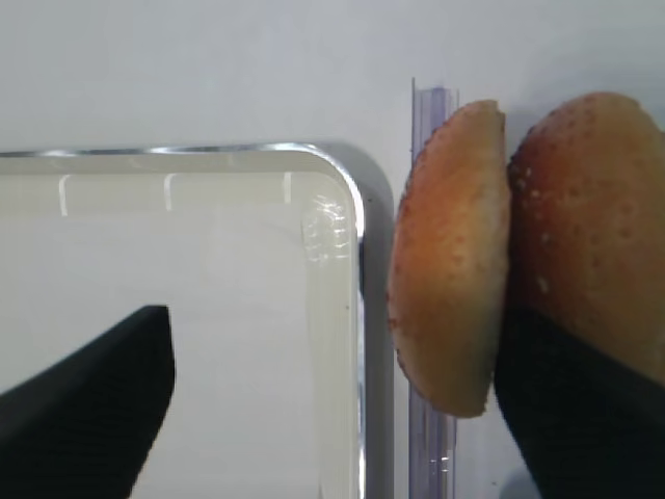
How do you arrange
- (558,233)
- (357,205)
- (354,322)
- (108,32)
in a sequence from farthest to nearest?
(108,32) > (354,322) > (357,205) > (558,233)

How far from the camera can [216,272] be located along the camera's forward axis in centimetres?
24.3

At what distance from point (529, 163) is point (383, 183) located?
0.294 feet

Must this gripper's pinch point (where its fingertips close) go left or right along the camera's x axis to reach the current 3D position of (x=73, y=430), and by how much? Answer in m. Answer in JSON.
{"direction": "left", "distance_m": 0.040}

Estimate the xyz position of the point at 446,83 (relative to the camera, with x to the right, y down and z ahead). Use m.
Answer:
(0.045, -0.061, 0.208)

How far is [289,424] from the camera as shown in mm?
239

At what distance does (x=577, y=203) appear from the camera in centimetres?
11.7

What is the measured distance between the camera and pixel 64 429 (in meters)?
0.077

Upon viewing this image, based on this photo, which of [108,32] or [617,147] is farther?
[108,32]

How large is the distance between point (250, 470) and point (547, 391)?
19.0 cm

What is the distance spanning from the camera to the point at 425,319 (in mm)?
123

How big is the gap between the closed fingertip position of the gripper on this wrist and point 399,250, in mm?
29

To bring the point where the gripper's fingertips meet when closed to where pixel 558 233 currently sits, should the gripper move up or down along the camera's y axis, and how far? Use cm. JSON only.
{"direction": "up", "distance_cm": 2.5}

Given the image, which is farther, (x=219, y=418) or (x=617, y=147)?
(x=219, y=418)

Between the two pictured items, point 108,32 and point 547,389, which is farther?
point 108,32

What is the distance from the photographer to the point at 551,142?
0.131 metres

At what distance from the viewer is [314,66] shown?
0.222 m

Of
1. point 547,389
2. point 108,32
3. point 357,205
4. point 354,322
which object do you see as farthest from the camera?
point 108,32

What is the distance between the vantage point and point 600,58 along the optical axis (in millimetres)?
188

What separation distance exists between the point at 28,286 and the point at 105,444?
0.224 m

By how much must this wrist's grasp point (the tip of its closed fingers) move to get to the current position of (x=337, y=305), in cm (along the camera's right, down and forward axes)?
(0.1, 0.7, 10.5)

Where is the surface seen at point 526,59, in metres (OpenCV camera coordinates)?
(0.074, -0.067, 0.198)

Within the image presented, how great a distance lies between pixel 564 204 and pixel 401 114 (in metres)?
0.108

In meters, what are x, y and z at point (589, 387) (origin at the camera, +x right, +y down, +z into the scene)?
(0.041, 0.025, 0.082)

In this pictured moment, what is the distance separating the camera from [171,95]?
24.3 cm

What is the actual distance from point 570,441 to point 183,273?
0.198m

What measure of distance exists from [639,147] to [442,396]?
7.4 cm
